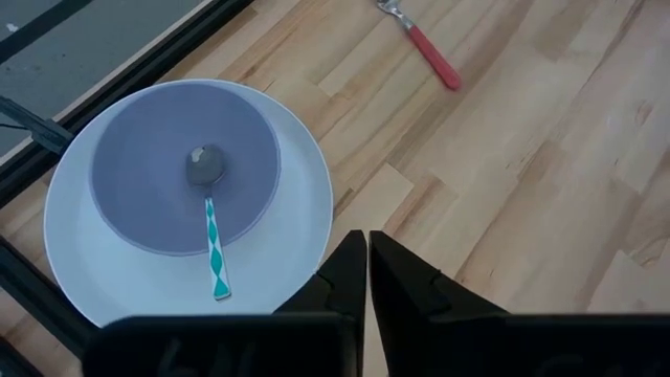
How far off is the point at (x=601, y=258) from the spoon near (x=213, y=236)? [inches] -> 16.7 inches.
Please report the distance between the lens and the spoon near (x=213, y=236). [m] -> 0.256 metres.
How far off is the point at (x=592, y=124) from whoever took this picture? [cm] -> 43.4 centimetres.
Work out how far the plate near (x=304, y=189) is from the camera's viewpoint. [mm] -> 352 millimetres.
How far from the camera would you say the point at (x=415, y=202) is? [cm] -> 37.7 centimetres.
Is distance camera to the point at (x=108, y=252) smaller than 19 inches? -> Yes.
